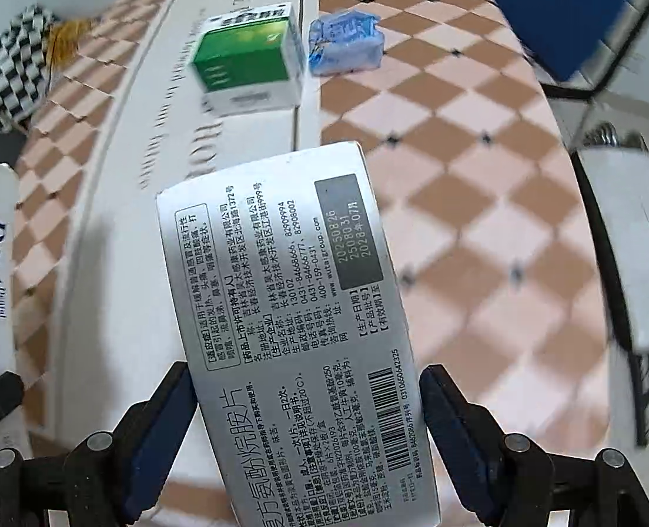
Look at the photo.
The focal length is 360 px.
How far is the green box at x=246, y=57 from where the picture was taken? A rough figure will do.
Approximately 26 cm.
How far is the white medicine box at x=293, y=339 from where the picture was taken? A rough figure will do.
Approximately 11 cm.
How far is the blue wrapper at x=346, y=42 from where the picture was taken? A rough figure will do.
Approximately 31 cm.
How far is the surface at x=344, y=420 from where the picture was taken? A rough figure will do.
Approximately 11 cm.
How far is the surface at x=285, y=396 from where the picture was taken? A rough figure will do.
Approximately 11 cm.
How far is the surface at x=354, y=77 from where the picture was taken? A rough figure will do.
Approximately 32 cm.
